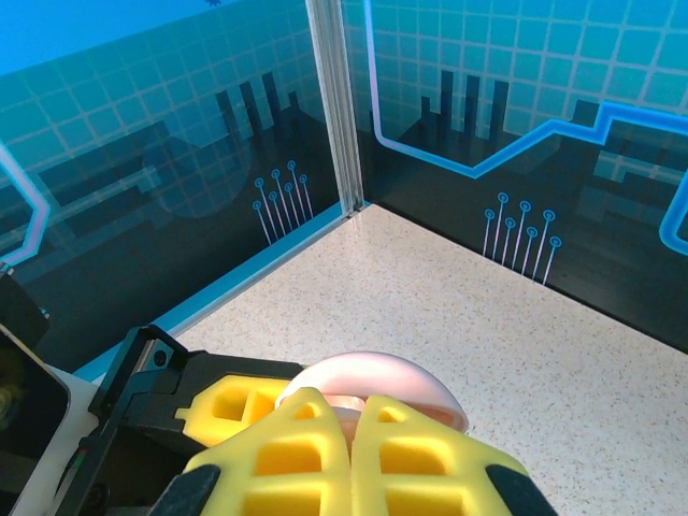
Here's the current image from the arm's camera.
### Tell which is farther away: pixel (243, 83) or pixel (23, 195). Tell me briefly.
It's pixel (243, 83).

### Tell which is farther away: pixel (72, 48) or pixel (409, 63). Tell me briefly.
It's pixel (409, 63).

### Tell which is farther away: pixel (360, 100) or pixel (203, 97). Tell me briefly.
It's pixel (360, 100).

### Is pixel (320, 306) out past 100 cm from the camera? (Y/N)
N.

